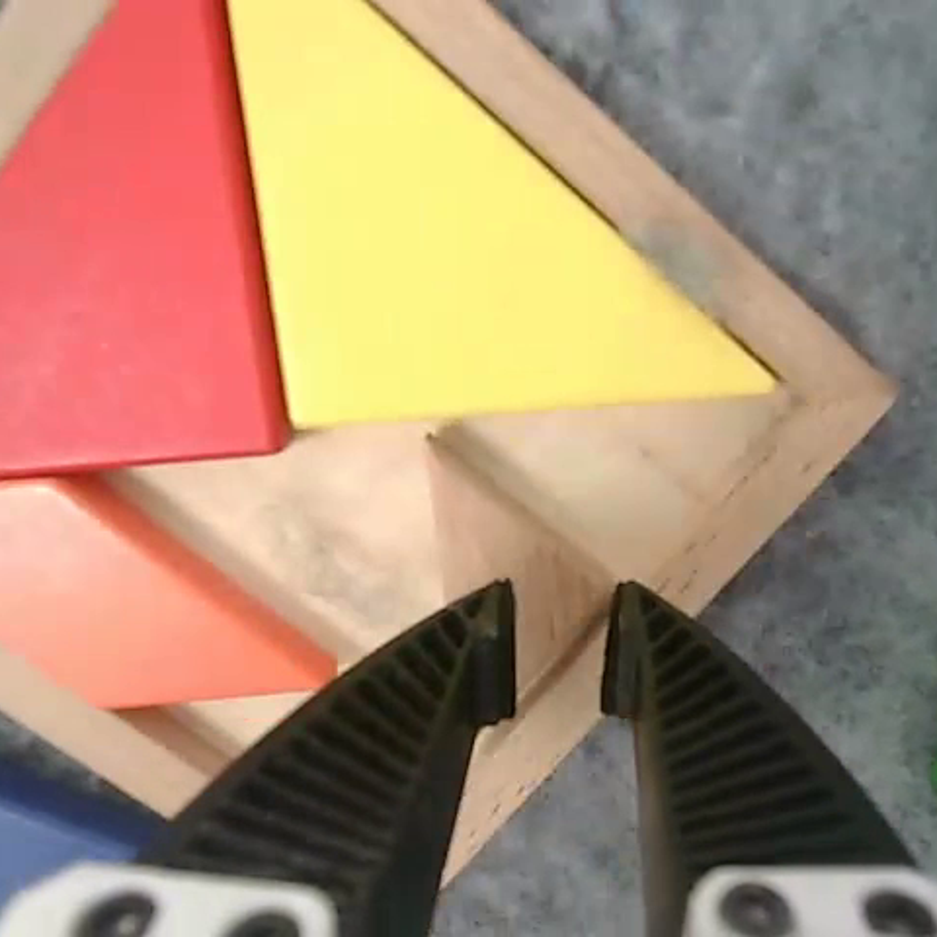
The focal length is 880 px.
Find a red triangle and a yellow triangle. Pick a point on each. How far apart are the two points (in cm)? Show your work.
Red triangle: at (102, 336), depth ≈ 12.4 cm
Yellow triangle: at (449, 282), depth ≈ 12.4 cm
Offset across the image ≈ 4.9 cm
Depth offset = 12.4 − 12.4 = 0.0 cm
Total distance = √(offset across the image² + depth offset²) = √(4.9² + 0.0²) = 4.9 cm
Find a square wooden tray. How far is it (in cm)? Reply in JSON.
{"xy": [358, 528], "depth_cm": 13.9}
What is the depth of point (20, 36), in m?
0.115
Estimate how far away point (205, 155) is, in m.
0.119
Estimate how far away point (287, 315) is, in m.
0.125
